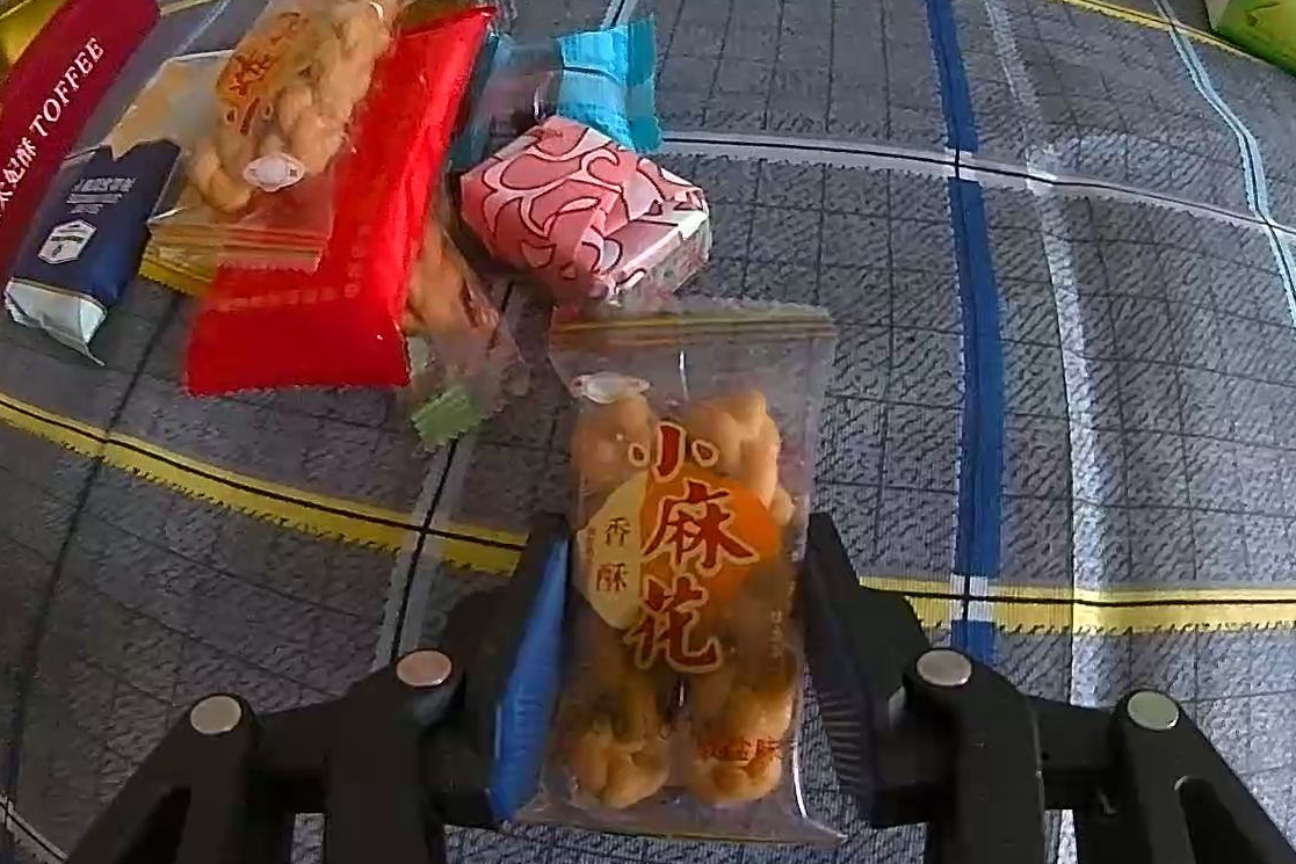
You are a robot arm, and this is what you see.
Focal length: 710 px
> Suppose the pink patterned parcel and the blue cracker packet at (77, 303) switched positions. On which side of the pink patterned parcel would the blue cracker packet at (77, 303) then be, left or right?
Right
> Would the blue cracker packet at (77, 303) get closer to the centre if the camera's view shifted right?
No
